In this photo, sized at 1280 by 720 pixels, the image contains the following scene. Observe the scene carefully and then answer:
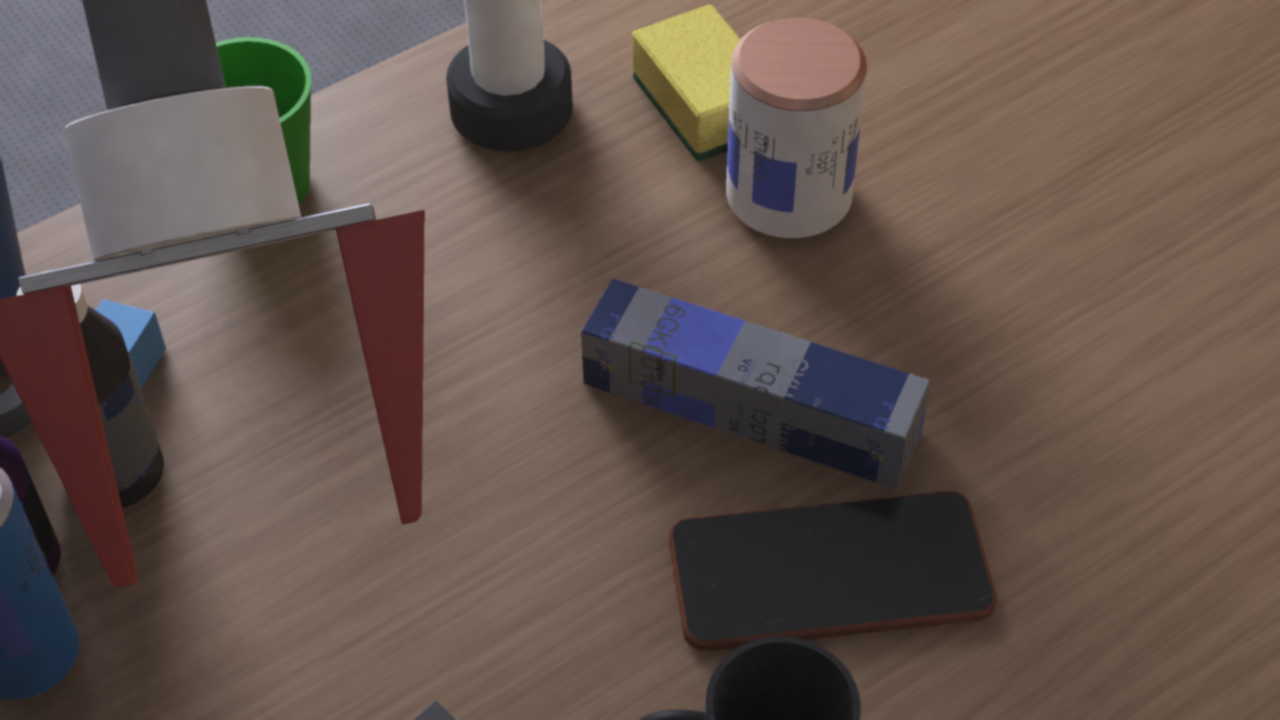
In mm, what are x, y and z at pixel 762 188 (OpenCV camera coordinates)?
(69, -97, 1090)

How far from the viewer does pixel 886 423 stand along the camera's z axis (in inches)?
38.52

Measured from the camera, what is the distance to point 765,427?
101.4 cm

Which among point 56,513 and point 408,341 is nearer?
point 408,341

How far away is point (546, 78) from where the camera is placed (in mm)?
1156

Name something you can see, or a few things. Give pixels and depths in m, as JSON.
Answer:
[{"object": "can", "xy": [794, 126], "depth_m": 1.045}, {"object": "box", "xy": [754, 382], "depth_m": 0.996}]

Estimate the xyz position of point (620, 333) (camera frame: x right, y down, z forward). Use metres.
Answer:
(-0.010, -0.014, 1.017)

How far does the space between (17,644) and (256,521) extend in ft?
0.476

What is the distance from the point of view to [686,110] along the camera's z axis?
1143mm

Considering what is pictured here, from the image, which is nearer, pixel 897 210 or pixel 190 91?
pixel 190 91

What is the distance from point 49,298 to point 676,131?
1.842 feet

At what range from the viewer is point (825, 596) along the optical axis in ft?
3.142

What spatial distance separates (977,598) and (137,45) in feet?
1.655

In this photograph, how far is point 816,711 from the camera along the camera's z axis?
2.837ft

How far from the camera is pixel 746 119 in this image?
1060 mm

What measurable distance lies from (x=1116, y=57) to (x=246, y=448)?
592mm

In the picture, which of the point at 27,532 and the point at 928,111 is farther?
the point at 928,111

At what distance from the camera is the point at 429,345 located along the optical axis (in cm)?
107.2
